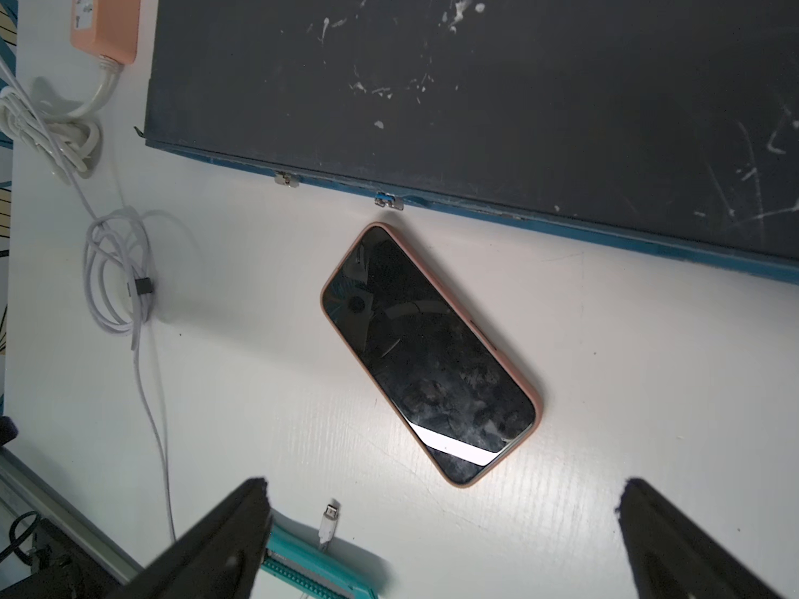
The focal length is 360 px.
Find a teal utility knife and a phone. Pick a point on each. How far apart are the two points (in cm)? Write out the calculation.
Teal utility knife: pixel (294, 561), depth ≈ 26.2 cm
Phone: pixel (463, 399), depth ≈ 21.0 cm
Difference in the image plane ≈ 17.2 cm
Depth difference = 26.2 - 21.0 = 5.2 cm
Distance = √(difference in the image plane² + depth difference²) = √(17.2² + 5.2²) = 18.0 cm
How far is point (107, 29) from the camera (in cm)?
33.3
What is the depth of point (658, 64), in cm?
13.6
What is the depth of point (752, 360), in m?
0.16
